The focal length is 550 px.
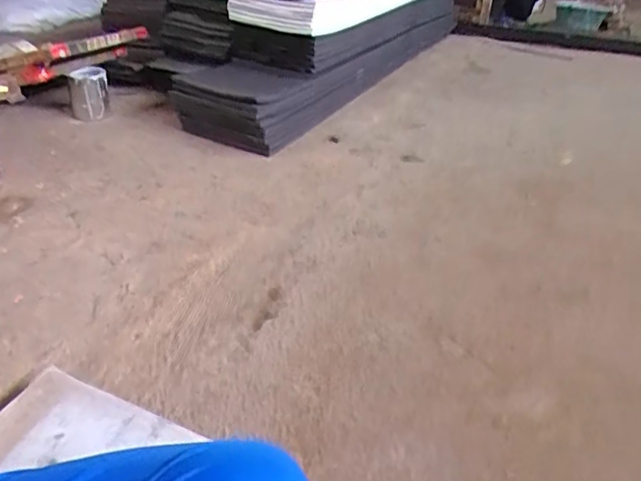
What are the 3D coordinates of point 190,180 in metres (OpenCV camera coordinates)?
(-0.300, -0.138, 1.253)

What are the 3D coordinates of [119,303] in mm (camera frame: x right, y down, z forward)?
(-332, 105, 889)

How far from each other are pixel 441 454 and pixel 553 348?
0.848 feet

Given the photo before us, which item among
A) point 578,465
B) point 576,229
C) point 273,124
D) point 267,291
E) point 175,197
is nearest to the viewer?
point 578,465

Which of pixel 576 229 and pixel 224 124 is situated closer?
pixel 576 229

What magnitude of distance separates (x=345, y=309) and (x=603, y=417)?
364 millimetres

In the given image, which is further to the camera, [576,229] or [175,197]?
[175,197]

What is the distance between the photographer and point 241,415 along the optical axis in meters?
0.740

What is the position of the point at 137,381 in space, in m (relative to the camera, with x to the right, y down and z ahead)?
(-0.254, 0.196, 0.751)

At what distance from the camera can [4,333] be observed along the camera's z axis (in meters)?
0.820

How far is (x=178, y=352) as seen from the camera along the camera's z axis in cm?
81.9

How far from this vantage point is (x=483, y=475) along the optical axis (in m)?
0.673

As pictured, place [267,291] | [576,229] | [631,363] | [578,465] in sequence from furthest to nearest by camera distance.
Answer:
1. [576,229]
2. [267,291]
3. [631,363]
4. [578,465]

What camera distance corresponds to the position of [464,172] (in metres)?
1.146

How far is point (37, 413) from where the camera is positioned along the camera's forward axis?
679 mm

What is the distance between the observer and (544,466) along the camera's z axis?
26.87 inches

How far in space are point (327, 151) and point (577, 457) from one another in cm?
90.0

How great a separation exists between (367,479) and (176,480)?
0.995 ft

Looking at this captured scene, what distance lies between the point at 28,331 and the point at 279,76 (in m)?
0.762

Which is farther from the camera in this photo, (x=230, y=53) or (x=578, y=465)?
(x=230, y=53)

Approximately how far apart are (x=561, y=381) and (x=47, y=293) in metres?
0.791

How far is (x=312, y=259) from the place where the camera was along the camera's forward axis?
39.70 inches

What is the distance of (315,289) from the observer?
884 millimetres
